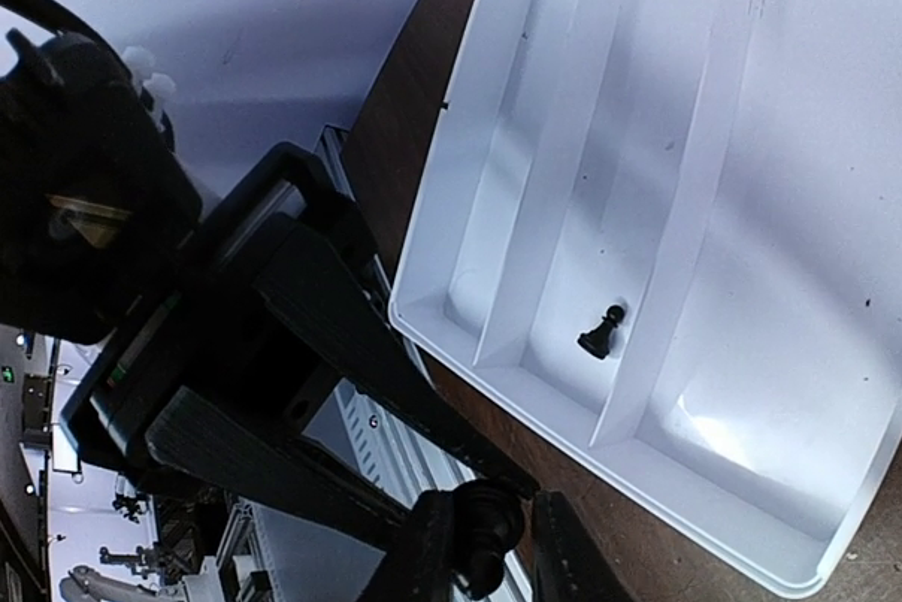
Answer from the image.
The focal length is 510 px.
- the white tray near <814, 174> side relative to gripper (left/right): right
- fingertips to the white tray near <814, 174> along approach axis: 10 cm
- Own-frame vertical end effector shift toward the white tray near <814, 174>: up
